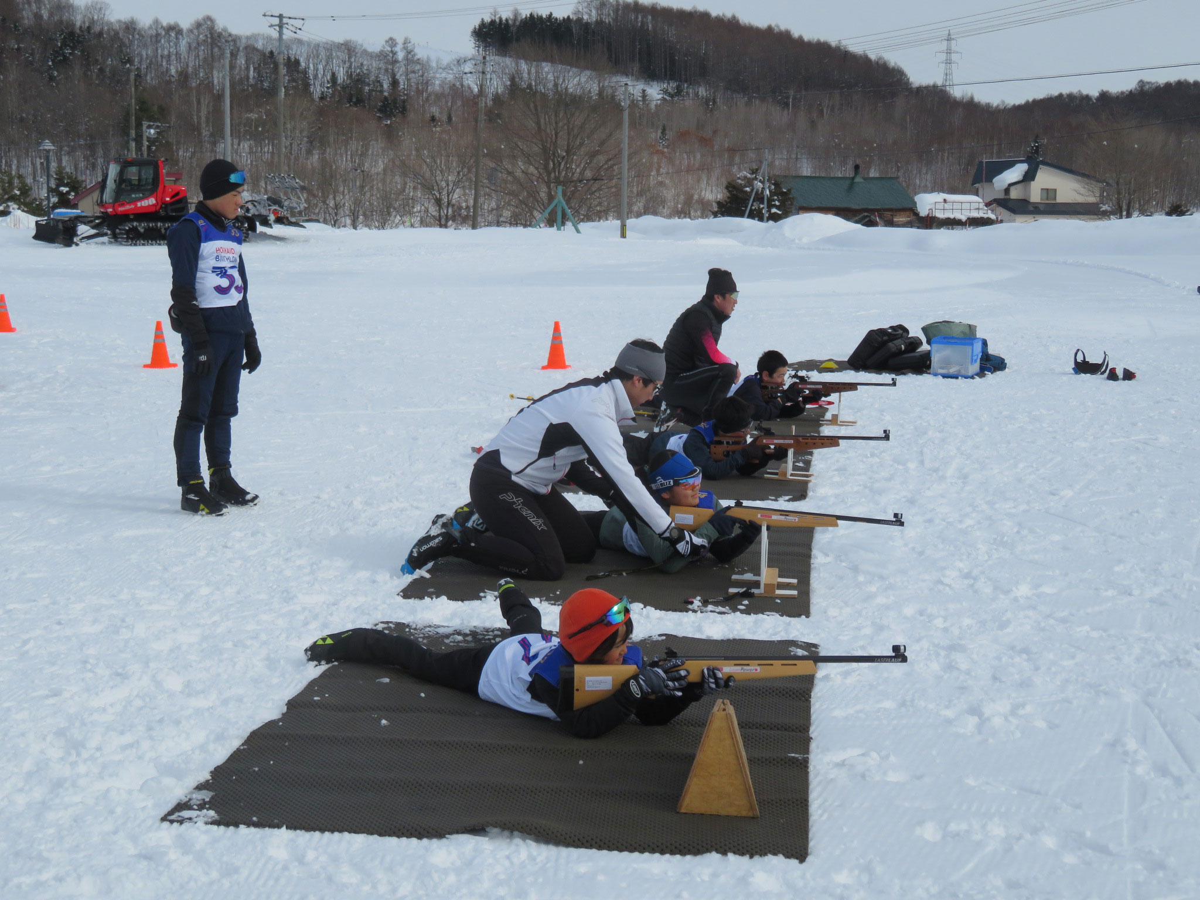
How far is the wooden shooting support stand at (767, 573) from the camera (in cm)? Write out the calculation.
Edges: (765, 522), (765, 596)
Real span ≈ 31.8 cm
Span in the image = 596 − 522 = 74 px
Focal length ≈ 1040 px
Distance from the camera = focal length × real span ÷ span in the image = 1040 × 31.8 ÷ 74 = 446.9 cm
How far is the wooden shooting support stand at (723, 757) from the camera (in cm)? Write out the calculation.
Edges: (718, 699), (718, 814)
Real span ≈ 30.8 cm
Span in the image = 814 − 699 = 115 px
Distance from the camera = focal length × real span ÷ span in the image = 1040 × 30.8 ÷ 115 = 278.5 cm
